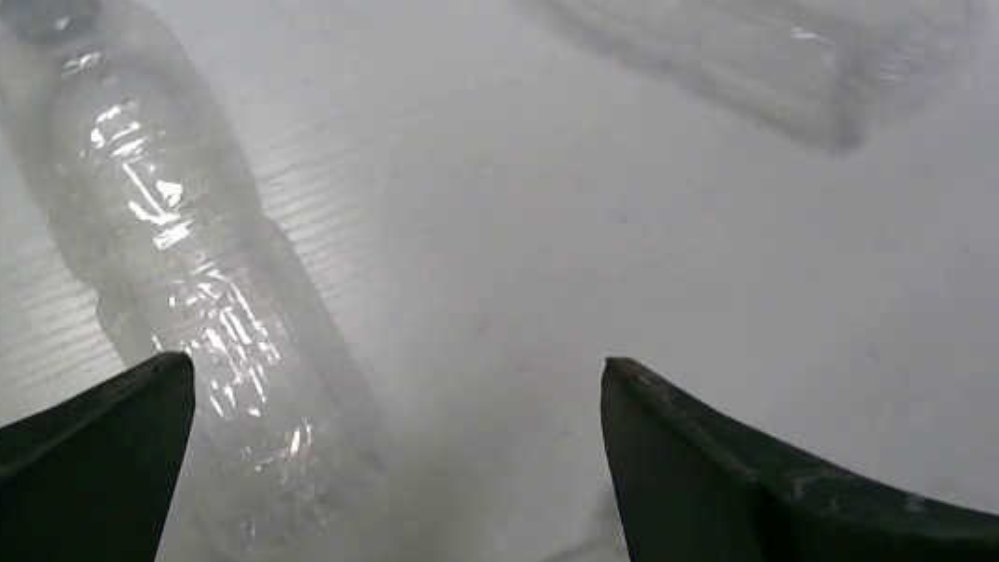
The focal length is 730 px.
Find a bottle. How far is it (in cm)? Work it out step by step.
Position in the image: (125, 147)
Opposite edges: (70, 267), (252, 173)
Size in pixels = √((252 - 70)² + (267 - 173)²) = 205 px
Real size ≈ 7.1 cm
Distance = focal length · real size / size in pixels = 730 · 7.1 / 205 = 25.3 cm
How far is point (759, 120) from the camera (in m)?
0.324
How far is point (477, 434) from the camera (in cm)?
27.8
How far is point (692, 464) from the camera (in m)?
0.096
